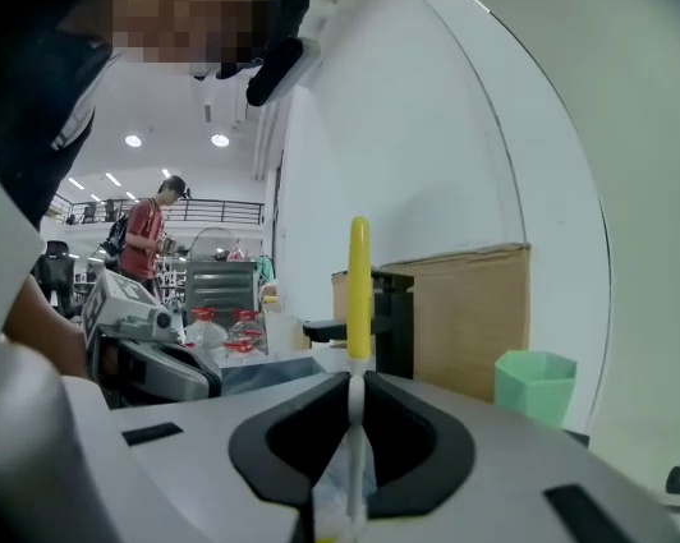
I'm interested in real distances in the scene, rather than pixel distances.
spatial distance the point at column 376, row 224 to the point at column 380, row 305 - 33.0 cm
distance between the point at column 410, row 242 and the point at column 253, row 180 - 704.9 cm
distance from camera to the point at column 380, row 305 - 26.3 cm
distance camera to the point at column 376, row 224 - 53.4 cm
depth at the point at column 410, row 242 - 41.0 cm
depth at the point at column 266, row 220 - 552.1 cm
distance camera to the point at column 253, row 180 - 601.1 cm
